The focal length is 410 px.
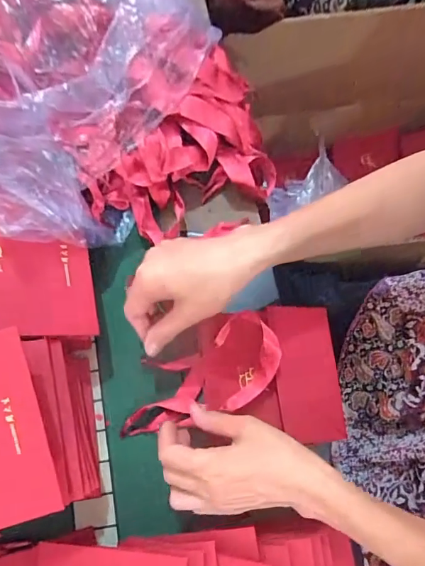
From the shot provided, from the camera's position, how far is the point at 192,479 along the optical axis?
11.55 inches

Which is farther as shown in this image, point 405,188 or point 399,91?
point 399,91

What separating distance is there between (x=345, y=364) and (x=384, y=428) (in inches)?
3.67

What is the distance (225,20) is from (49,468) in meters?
0.619

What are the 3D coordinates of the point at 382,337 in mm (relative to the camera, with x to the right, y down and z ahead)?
(207, 75, 483)

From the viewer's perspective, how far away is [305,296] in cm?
59.1

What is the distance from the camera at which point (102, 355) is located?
430 mm

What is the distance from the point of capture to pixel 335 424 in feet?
1.225

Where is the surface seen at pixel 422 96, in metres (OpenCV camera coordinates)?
(0.386, -0.313, 0.834)

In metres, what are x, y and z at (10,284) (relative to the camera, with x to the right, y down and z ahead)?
(-0.171, 0.011, 0.369)

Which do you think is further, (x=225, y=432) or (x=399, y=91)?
(x=399, y=91)

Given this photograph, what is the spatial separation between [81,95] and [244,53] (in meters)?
0.405

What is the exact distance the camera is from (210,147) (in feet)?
1.590

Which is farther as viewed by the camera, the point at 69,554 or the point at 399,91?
the point at 399,91

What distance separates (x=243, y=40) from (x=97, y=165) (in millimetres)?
400

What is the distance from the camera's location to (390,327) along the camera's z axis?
48.5 cm

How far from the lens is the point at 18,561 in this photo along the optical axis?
0.331 meters

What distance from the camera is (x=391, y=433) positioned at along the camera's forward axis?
460 millimetres

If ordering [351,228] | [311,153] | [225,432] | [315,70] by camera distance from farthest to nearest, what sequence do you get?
[311,153]
[315,70]
[351,228]
[225,432]

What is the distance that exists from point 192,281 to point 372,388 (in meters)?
0.292

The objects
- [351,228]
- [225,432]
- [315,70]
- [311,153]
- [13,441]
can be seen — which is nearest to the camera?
[13,441]

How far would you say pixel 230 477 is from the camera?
281 mm

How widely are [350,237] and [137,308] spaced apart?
200 millimetres
